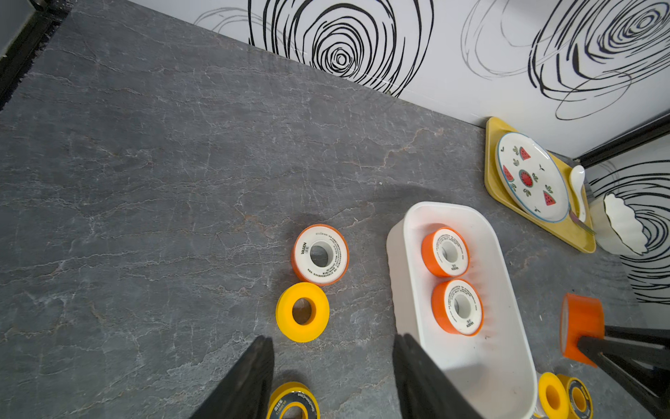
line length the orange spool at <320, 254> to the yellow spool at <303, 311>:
6.9 cm
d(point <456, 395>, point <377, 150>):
38.0 cm
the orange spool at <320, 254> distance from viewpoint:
31.1 cm
